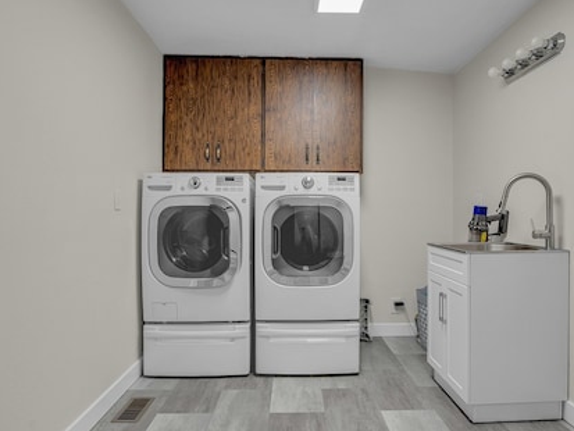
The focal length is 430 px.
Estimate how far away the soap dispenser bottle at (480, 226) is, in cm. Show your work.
Opposite edges: (479, 205), (478, 242)
Real span ≈ 24.4 cm
Span in pixels = √((479 - 478)² + (242 - 205)²) = 37 px
Distance from the camera = focal length · real span / span in pixels = 430 · 24.4 / 37 = 283.6 cm
